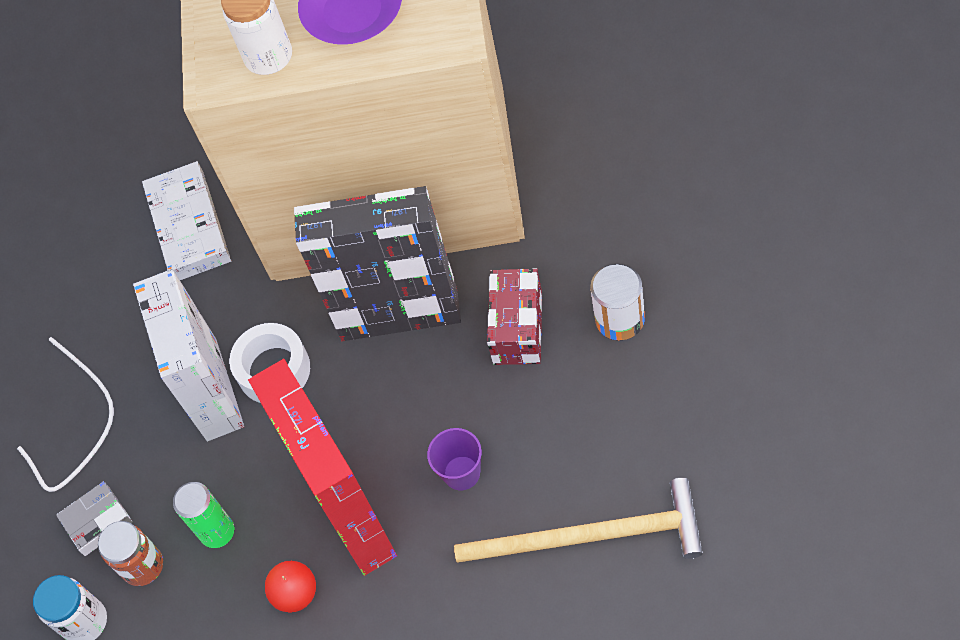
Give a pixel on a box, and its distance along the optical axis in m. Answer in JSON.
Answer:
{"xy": [515, 317], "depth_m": 2.316}

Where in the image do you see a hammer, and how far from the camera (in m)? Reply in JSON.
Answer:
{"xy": [599, 531], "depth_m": 2.203}

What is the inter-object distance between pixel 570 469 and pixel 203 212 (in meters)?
0.730

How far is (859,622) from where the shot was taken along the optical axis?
212.3 cm

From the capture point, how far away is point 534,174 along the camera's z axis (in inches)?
99.06

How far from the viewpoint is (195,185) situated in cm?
254.9

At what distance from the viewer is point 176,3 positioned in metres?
2.776

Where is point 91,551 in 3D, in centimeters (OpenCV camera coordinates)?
(-56.7, 33.8, 231.5)

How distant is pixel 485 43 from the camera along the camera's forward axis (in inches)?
82.23

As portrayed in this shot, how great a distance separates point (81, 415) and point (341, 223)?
56.8 centimetres

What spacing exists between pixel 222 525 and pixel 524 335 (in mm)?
510

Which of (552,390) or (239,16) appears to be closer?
(239,16)

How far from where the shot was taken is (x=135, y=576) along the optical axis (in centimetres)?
224.0

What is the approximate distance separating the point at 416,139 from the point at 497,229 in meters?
0.283

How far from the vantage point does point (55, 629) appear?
2186 millimetres

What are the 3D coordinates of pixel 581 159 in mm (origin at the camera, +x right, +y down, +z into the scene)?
(161, -255, 2517)

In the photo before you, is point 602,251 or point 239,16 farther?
point 602,251

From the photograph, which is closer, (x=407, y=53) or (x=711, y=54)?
(x=407, y=53)

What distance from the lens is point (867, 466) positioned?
2222 mm
